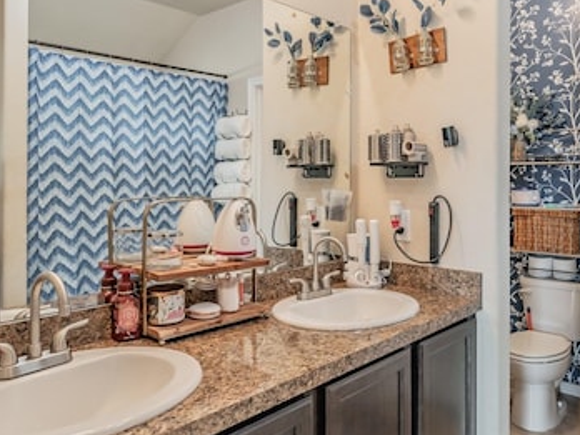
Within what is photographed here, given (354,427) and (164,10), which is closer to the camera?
(354,427)

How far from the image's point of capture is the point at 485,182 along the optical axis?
1717mm

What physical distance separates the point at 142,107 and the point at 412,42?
107cm

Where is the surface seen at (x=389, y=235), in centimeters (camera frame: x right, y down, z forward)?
(42, 7, 202)

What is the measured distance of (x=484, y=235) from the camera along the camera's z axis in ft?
5.70

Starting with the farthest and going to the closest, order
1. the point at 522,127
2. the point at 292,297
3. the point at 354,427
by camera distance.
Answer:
the point at 522,127, the point at 292,297, the point at 354,427

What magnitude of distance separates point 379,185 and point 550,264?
1.51m

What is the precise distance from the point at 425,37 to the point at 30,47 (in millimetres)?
1313

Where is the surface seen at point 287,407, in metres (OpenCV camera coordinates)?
(0.00, 0.41, 1.13)

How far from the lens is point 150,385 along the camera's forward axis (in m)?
1.19

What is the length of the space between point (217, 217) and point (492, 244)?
97 centimetres

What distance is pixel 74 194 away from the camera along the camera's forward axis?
1.40 metres

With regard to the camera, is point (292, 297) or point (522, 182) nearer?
point (292, 297)

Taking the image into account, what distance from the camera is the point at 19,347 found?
1250mm

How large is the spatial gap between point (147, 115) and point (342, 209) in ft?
2.97

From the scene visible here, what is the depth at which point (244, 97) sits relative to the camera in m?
1.74

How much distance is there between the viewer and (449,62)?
70.6 inches

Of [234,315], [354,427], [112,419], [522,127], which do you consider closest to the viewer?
[112,419]

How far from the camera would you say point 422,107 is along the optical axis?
6.19ft

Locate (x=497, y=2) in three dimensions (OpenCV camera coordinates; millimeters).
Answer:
(747, -773, 1656)

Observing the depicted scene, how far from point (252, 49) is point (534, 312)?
2.30 m

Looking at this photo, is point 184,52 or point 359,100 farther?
point 359,100

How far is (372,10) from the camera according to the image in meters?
2.05
